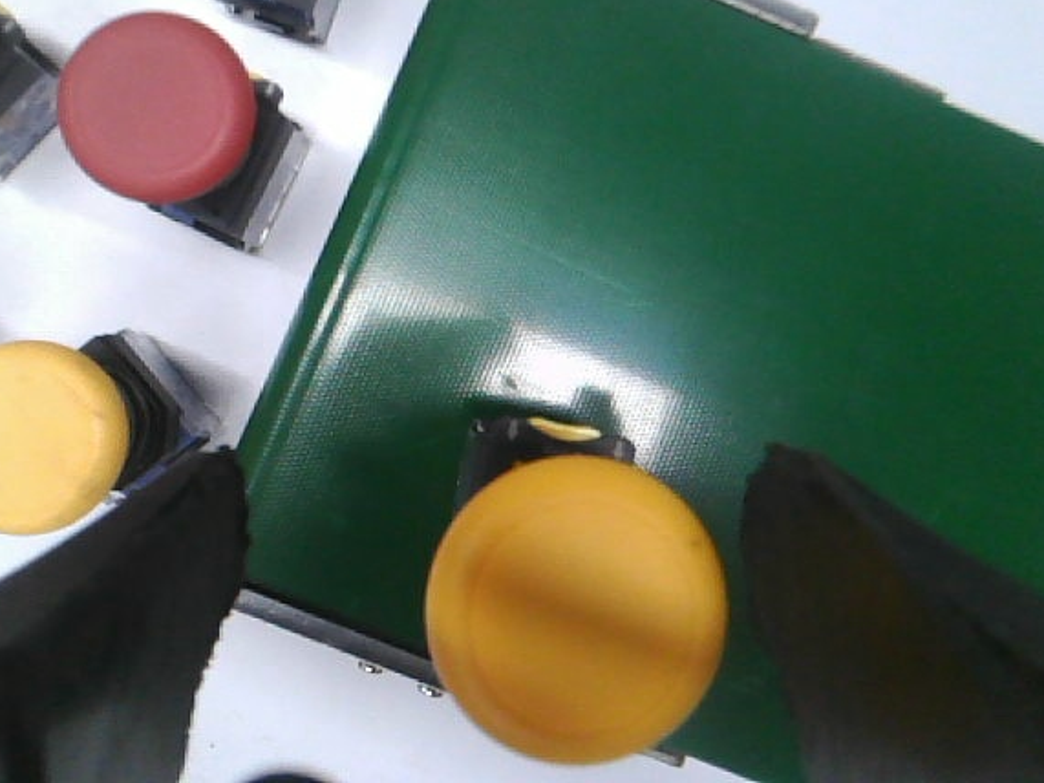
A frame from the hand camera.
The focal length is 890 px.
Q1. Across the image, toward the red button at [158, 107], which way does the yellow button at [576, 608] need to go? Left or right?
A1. Left.

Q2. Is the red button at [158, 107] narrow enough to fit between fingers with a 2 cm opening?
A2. Nope.

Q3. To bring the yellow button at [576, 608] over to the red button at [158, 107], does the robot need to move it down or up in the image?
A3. Up.

